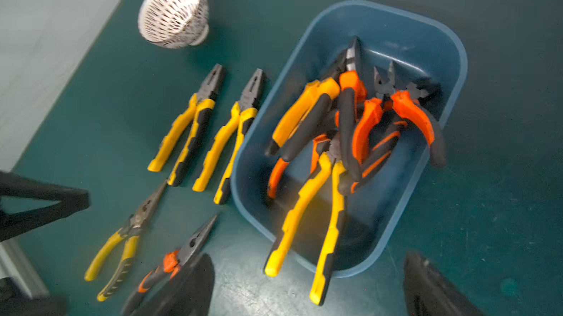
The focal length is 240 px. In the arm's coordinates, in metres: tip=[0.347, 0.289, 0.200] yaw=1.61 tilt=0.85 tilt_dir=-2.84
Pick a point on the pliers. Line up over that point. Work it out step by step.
Pliers: pixel (243, 112)
Spot straight below the gripper: (349, 244)
Gap right in the picture ≈ -0.132 m
Gap up in the picture ≈ 0.152 m
Picture right, in the arm's axes = (cos(yaw), sin(yaw)) = (cos(1.61), sin(1.61)) = (-0.039, 0.999)
Picture up, in the arm's axes = (-sin(yaw), cos(yaw)) = (-0.999, -0.039)
Move = gap right * picture right + gap up * picture up = -0.132 * (-0.039, 0.999) + 0.152 * (-0.999, -0.039) = (-0.147, -0.138) m
New position = tip + move = (0.347, 0.289) + (-0.147, -0.138) = (0.200, 0.151) m
Distance to move = sqrt((-0.147)^2 + (-0.138)^2) = 0.202 m
Lined up to begin with (within 0.02 m)? 0.202 >= 0.02, so no
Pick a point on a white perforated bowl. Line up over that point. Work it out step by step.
White perforated bowl: pixel (174, 10)
Spot straight below the gripper: (349, 244)
Gap right in the picture ≈ -0.267 m
Gap up in the picture ≈ 0.334 m
Picture right, in the arm's axes = (cos(yaw), sin(yaw)) = (cos(1.61), sin(1.61)) = (-0.039, 0.999)
Picture up, in the arm's axes = (-sin(yaw), cos(yaw)) = (-0.999, -0.039)
Move = gap right * picture right + gap up * picture up = -0.267 * (-0.039, 0.999) + 0.334 * (-0.999, -0.039) = (-0.323, -0.280) m
New position = tip + move = (0.347, 0.289) + (-0.323, -0.280) = (0.024, 0.009) m
Distance to move = sqrt((-0.323)^2 + (-0.280)^2) = 0.427 m
Lined up to begin with (within 0.02 m)? 0.427 >= 0.02, so no
